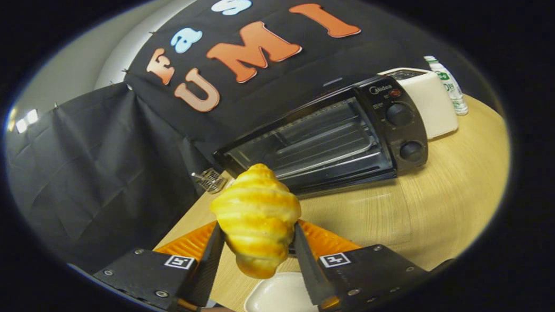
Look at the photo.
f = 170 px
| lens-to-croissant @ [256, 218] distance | 115 mm |
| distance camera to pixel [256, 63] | 776 mm |
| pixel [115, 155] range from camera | 772 mm |
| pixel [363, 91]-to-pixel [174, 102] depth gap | 913 mm |
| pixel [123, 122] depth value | 856 mm |
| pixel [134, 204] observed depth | 813 mm |
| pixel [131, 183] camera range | 838 mm |
